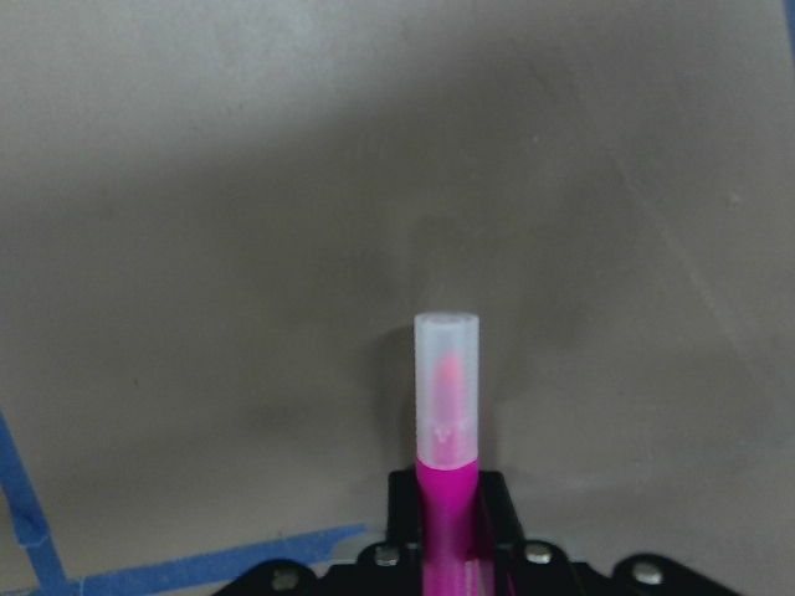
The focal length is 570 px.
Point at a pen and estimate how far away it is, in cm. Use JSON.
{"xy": [445, 335], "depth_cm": 13.8}
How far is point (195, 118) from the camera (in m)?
0.15
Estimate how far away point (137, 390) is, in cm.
16.2
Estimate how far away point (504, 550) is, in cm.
12.0
